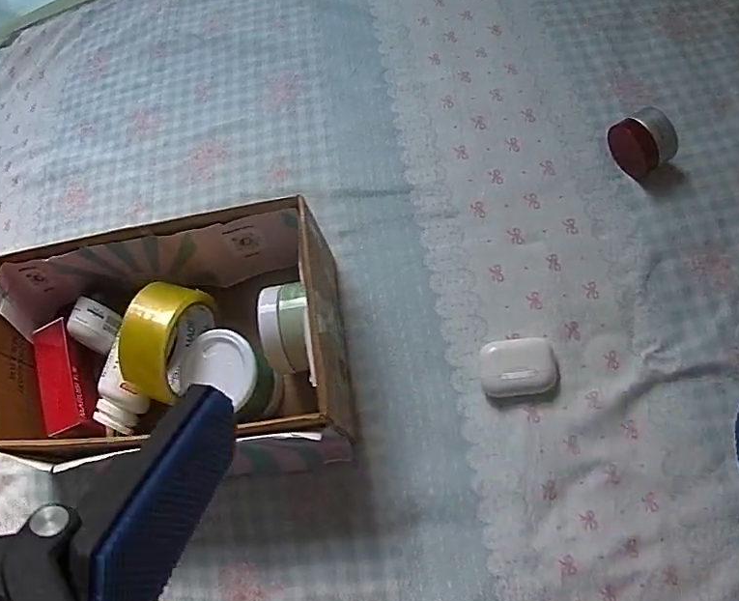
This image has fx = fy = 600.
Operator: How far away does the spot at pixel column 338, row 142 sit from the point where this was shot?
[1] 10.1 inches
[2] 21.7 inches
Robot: 2
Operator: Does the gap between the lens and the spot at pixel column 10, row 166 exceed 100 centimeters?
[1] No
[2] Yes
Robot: 1
